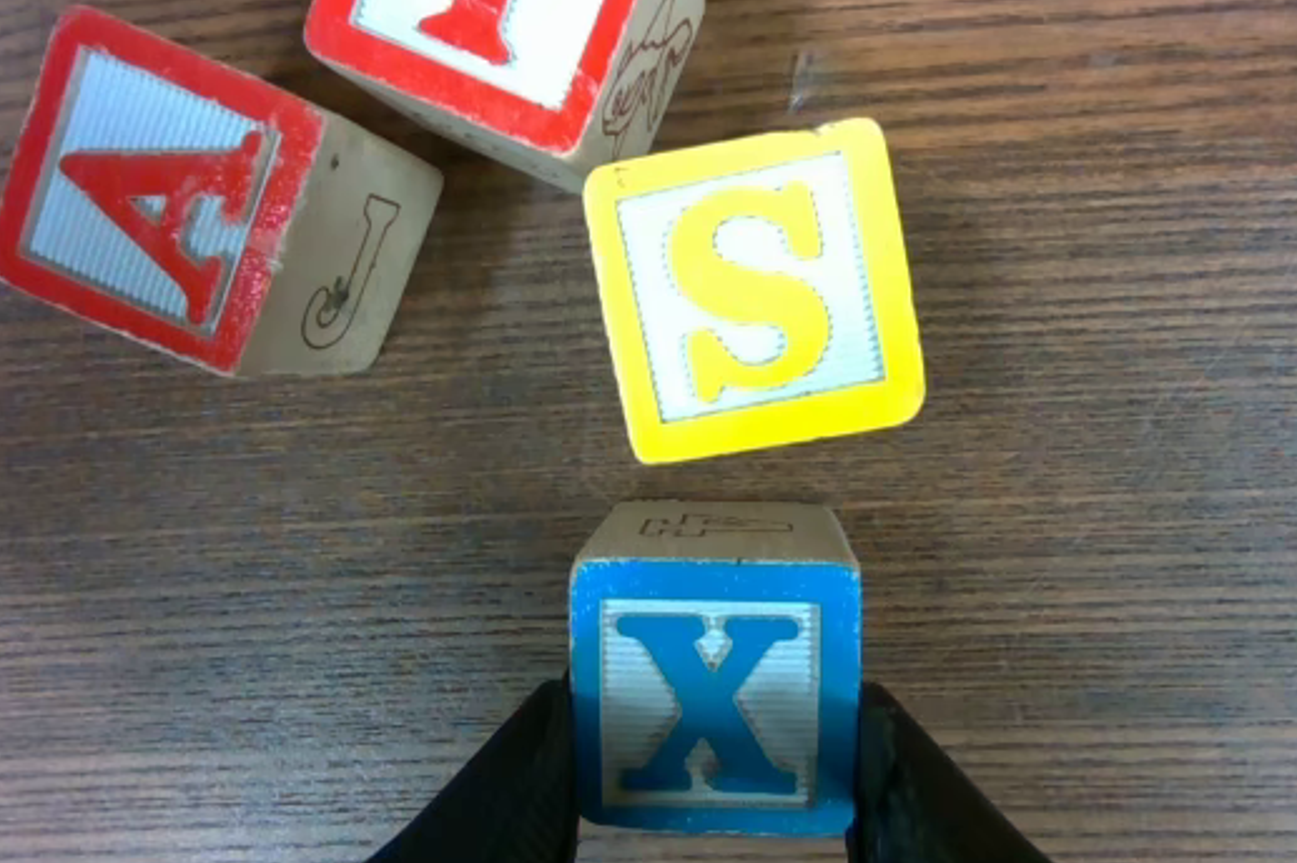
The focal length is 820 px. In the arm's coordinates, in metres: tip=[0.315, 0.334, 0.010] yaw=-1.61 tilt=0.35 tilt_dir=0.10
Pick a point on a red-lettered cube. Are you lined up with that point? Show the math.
Red-lettered cube: pixel (525, 61)
Where the gripper would land: (713, 723)
Offset right in the picture ≈ -0.018 m
Offset up in the picture ≈ 0.070 m
Picture right, in the arm's axes = (cos(yaw), sin(yaw)) = (cos(-1.61), sin(-1.61)) = (-0.039, -0.999)
Picture up, in the arm's axes = (-sin(yaw), cos(yaw)) = (0.999, -0.039)
Move = offset right × picture right + offset up × picture up = -0.018 × (-0.039, -0.999) + 0.070 × (0.999, -0.039) = (0.071, 0.015) m
New position = tip + move = (0.315, 0.334) + (0.071, 0.015) = (0.386, 0.349) m
Length of the move = √(0.071² + 0.015²) = 0.073 m
Lined up (within 0.02 m)? 0.073 ≥ 0.02, so no
